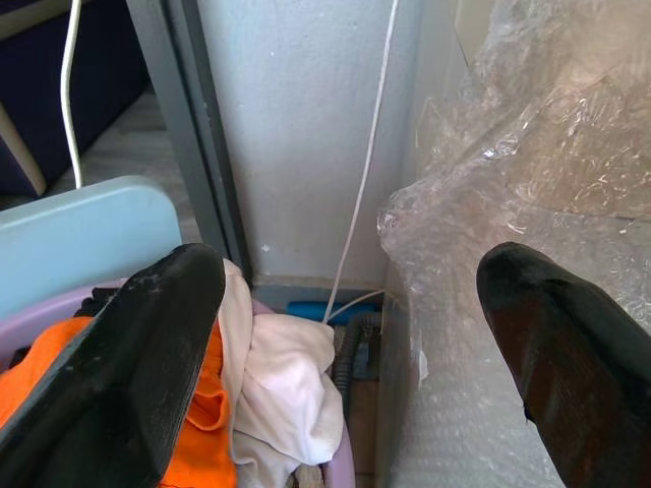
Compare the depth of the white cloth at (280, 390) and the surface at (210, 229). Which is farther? the surface at (210, 229)
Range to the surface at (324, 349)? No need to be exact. about 298 millimetres
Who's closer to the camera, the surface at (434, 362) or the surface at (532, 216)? the surface at (532, 216)
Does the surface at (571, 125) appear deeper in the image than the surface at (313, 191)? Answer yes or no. no
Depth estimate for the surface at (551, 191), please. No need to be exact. about 136 millimetres
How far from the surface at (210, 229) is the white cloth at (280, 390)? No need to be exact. about 652 millimetres
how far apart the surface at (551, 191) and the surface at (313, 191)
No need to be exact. about 733 millimetres
